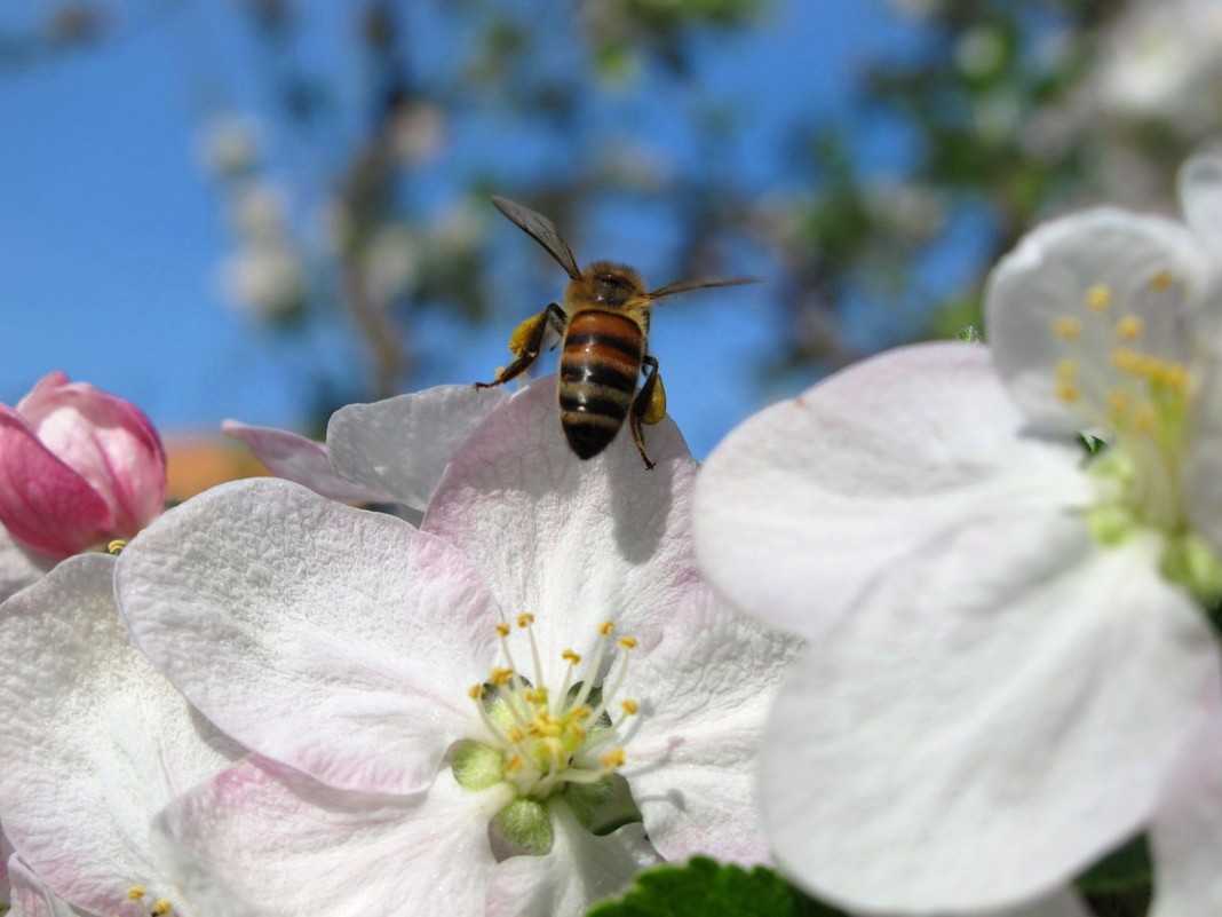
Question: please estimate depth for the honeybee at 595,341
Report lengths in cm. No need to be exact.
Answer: It's 10 cm away.

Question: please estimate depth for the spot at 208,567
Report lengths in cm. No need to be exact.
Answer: It's 8 cm away.

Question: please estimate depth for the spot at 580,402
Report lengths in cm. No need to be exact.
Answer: It's 8 cm away.

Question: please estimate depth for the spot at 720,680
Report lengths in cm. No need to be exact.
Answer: It's 8 cm away.

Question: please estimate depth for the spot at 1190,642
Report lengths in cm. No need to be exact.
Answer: It's 6 cm away.

